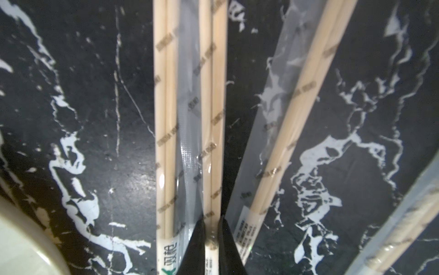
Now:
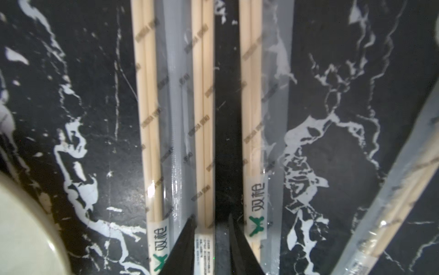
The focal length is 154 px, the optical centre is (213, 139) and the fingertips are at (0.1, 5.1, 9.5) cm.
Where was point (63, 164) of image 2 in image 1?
[60, 180]
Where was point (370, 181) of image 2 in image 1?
[385, 201]
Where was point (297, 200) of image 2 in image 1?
[308, 218]
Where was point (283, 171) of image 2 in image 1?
[296, 190]
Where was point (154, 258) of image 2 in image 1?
[162, 272]
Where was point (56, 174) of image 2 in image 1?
[53, 190]
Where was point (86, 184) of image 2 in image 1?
[86, 200]
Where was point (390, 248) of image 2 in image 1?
[397, 263]
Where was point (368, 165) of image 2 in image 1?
[385, 185]
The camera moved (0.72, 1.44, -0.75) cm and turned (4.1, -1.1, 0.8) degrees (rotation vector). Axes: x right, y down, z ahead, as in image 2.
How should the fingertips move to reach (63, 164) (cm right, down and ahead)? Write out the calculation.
Same point in image 1: (60, 180)
Lens distortion: small
With the camera's turn undone = (60, 180) rotated by (-4.1, 1.1, -0.8) degrees = (63, 193)
Parallax in y = 193 − 164 = 29 px
Pixels from centre = 193 − 139 = 54 px
Depth = (focal length × move down − pixels from centre × move ahead) ÷ parallax = (154 × 1.44 − 54 × (-0.75)) ÷ 29 = (221.76 − (-40.5)) ÷ 29 = 262.26 ÷ 29 = 9.0 cm
Right of the camera = (x − centre x) × depth ÷ focal length = (63 − 213) × 9.0 ÷ 154 = -8.8 cm
Down from the camera = (y − centre y) × depth ÷ focal length = (164 − 139) × 9.0 ÷ 154 = 1.5 cm
From the fingertips = (right, down, depth) − fingertips = (-8.8, 1.5, 9.0) − (0.1, 5.1, 9.5) = (-8.9, -3.6, -0.5) cm
Would closing now pinch that exact spot? no
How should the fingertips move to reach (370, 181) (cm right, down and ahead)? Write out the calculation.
Same point in image 1: (385, 201)
Lens distortion: small
With the camera's turn undone = (385, 201) rotated by (-4.1, 1.1, -0.8) degrees = (399, 213)
Parallax in y = 213 − 181 = 32 px
Pixels from centre = 213 − 139 = 74 px
Depth = (focal length × move down − pixels from centre × move ahead) ÷ parallax = (154 × 1.44 − 74 × (-0.75)) ÷ 32 = (221.76 − (-55.5)) ÷ 32 = 277.26 ÷ 32 = 8.7 cm
Right of the camera ≈ 8.9 cm
Down from the camera ≈ 2.2 cm
From the fingertips = (right, down, depth) − fingertips = (8.9, 2.2, 8.7) − (0.1, 5.1, 9.5) = (8.8, -2.9, -0.8) cm
Would closing now pinch that exact spot? no
